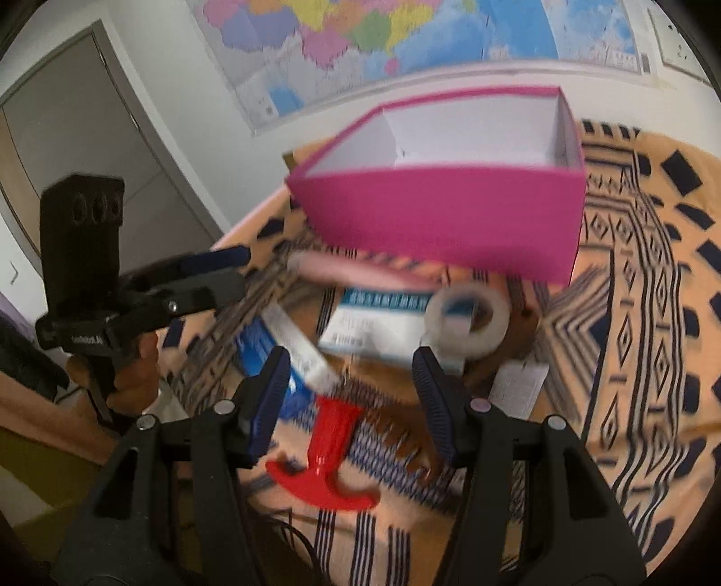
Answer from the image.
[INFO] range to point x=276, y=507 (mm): 147
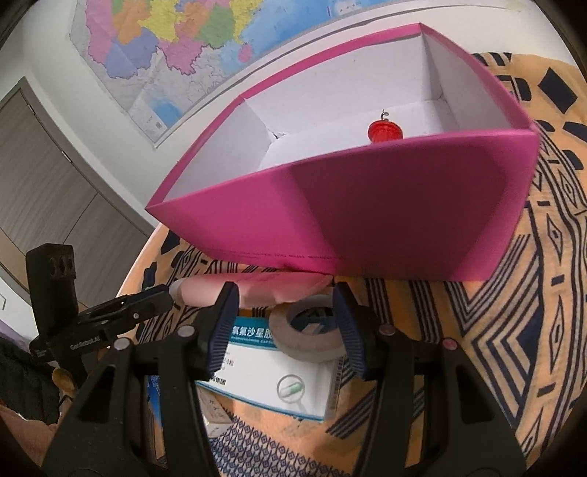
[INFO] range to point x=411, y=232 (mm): 89
